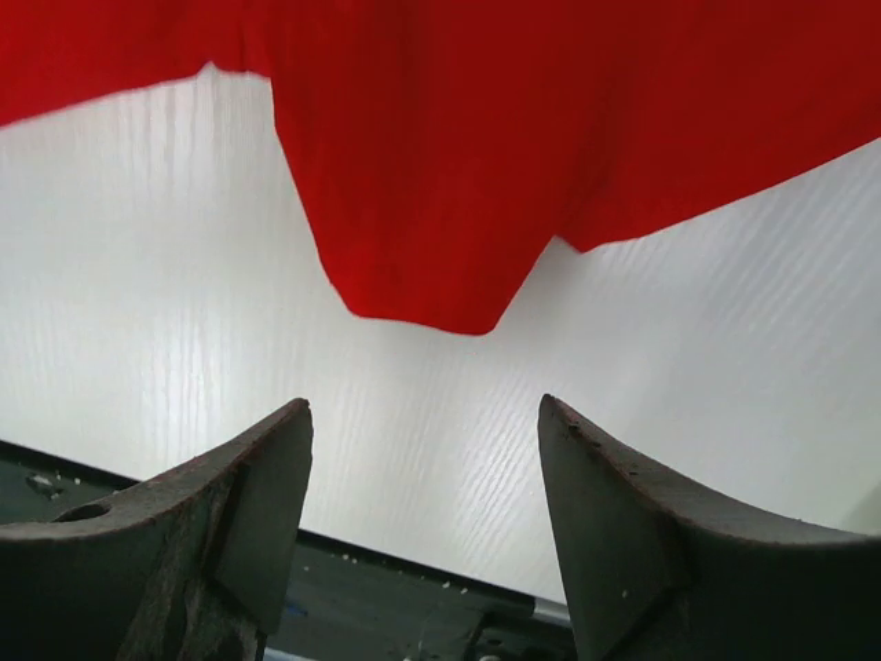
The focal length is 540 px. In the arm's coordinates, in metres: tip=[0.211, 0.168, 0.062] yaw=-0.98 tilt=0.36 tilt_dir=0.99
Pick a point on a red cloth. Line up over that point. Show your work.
Red cloth: at (457, 131)
Where the gripper would land: (448, 324)
Error right in the image ≈ 0.002 m
Error up in the image ≈ 0.065 m
Image right, in the arm's axes = (cos(yaw), sin(yaw)) = (cos(-0.98), sin(-0.98)) = (0.557, -0.830)
Image up, in the arm's axes = (-sin(yaw), cos(yaw)) = (0.830, 0.557)
Move = error right * image right + error up * image up = 0.002 * (0.557, -0.830) + 0.065 * (0.830, 0.557) = (0.055, 0.035) m
New position = tip + move = (0.211, 0.168) + (0.055, 0.035) = (0.266, 0.203) m
Distance to move = sqrt(0.055^2 + 0.035^2) = 0.065 m
Lined up already (within 0.02 m)? 0.065 >= 0.02, so no
